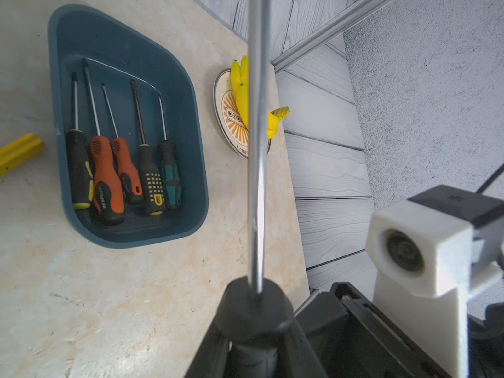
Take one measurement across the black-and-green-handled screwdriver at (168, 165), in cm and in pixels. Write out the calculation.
True span: about 17.6 cm
Edges: (158, 94), (175, 209)
Span in pixels = sqrt((175 - 158)^2 + (209 - 94)^2) = 116 px
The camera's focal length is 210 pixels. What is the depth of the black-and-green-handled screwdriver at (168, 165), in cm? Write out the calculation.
Depth = focal length * true span / span in pixels = 210 * 17.6 / 116 = 31.9 cm
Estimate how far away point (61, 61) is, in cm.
24.7
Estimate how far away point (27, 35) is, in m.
0.232
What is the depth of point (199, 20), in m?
0.449
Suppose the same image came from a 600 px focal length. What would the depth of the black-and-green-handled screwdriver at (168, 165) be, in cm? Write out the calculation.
Depth = focal length * true span / span in pixels = 600 * 17.6 / 116 = 91.0 cm
